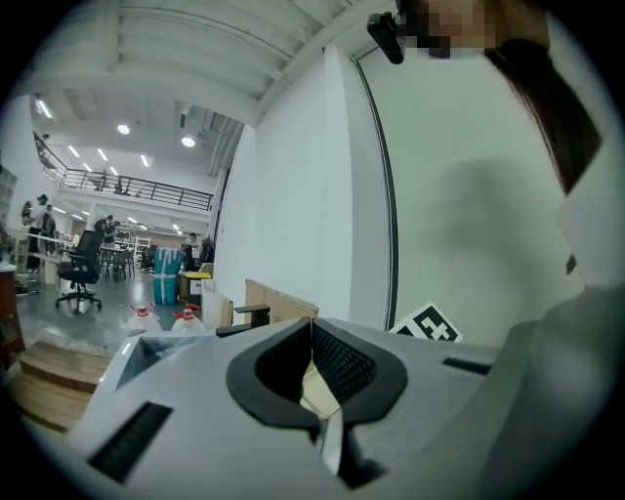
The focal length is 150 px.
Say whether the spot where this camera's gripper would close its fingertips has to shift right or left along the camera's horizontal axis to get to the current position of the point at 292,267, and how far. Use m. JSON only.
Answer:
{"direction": "left", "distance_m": 0.073}

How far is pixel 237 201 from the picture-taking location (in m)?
1.367

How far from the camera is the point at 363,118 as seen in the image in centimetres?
44.3

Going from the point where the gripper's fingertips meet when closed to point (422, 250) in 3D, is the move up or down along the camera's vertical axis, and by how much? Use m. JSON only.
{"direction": "up", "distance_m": 0.042}

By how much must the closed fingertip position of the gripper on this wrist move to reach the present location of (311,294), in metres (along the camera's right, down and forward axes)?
(-0.007, 0.088, 0.312)

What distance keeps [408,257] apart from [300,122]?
0.861 m

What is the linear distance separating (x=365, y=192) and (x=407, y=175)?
220 mm

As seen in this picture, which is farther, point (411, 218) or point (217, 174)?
point (217, 174)

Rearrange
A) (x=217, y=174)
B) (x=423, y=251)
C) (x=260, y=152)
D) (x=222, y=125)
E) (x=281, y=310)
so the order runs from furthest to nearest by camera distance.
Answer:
(x=217, y=174) → (x=222, y=125) → (x=260, y=152) → (x=281, y=310) → (x=423, y=251)

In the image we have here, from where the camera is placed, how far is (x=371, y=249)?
37.1 cm

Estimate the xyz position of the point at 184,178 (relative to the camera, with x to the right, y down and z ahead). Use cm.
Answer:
(-528.4, -286.7, 467.2)

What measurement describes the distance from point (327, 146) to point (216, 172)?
23.801 ft

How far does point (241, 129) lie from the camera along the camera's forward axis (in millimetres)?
3671

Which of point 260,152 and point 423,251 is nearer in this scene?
point 423,251

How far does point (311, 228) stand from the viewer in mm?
474

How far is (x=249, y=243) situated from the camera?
3.018ft

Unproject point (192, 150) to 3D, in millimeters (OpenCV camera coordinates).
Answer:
(-4609, -3760, 4208)

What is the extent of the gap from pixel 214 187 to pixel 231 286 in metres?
6.475

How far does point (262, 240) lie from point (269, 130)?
3.377 feet

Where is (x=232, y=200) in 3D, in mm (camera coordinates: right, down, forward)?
(-926, -549, 1589)

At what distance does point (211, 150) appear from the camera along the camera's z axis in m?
4.565

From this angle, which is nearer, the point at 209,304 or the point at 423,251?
the point at 423,251

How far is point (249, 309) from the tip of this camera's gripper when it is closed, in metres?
0.354

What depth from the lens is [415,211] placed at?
1.328 feet

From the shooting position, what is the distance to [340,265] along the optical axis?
1.074 feet

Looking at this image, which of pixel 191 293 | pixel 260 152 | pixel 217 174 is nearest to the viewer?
pixel 260 152

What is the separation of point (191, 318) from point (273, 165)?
1187 millimetres
